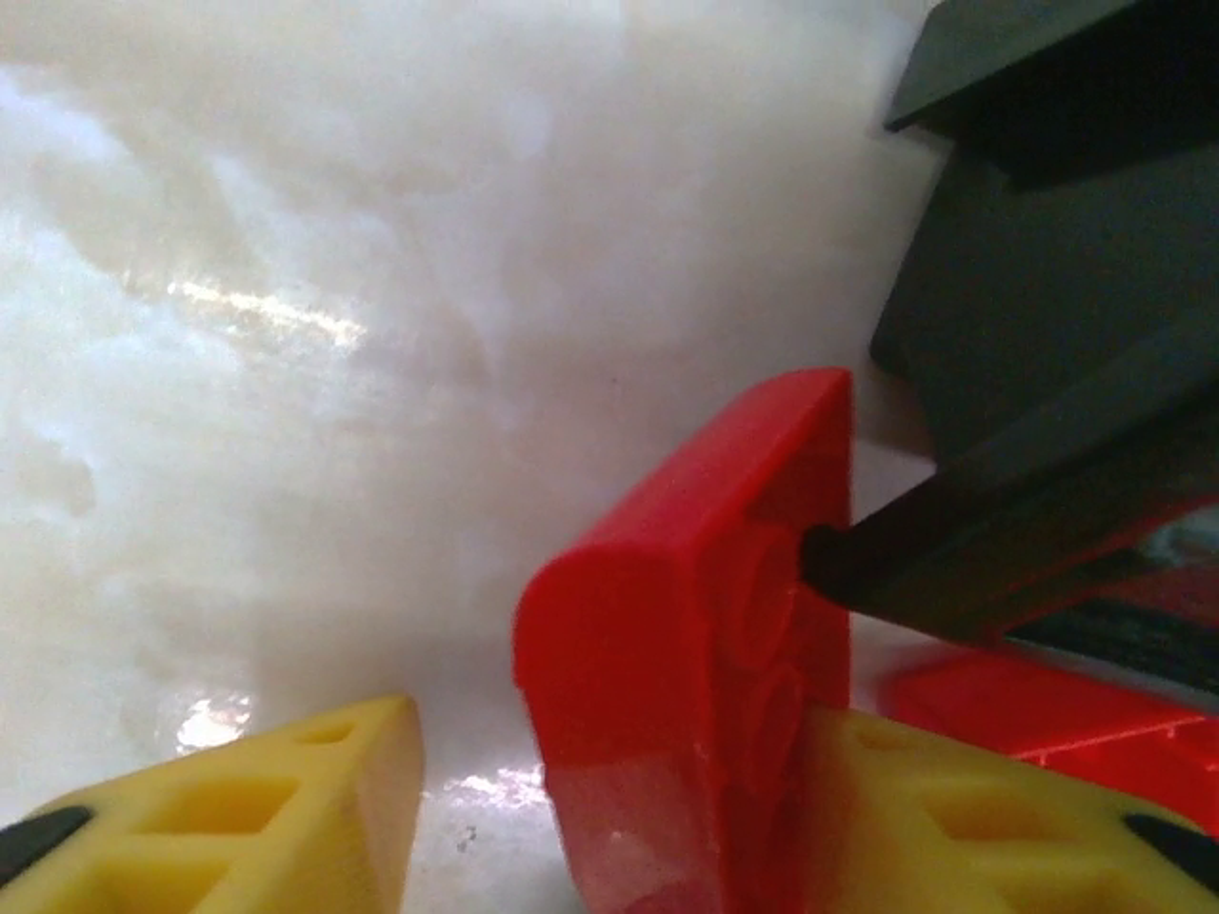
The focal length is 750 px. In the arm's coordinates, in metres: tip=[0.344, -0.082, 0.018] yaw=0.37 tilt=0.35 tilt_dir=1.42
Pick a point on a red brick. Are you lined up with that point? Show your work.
Red brick: at (686, 631)
Where the gripper would land: (603, 736)
Offset right in the image ≈ 0.000 m
Offset up in the image ≈ 0.026 m
Image right, in the arm's axes = (cos(yaw), sin(yaw)) = (cos(0.37), sin(0.37)) = (0.932, 0.362)
Image up, in the arm's axes = (-sin(yaw), cos(yaw)) = (-0.362, 0.932)
Move = offset right × image right + offset up × image up = 0.000 × (0.932, 0.362) + 0.026 × (-0.362, 0.932) = (-0.009, 0.024) m
New position = tip + move = (0.344, -0.082) + (-0.009, 0.024) = (0.335, -0.058) m
Length of the move = √((-0.009)² + 0.024²) = 0.026 m
Lined up (within 0.02 m)? 0.026 ≥ 0.02, so no
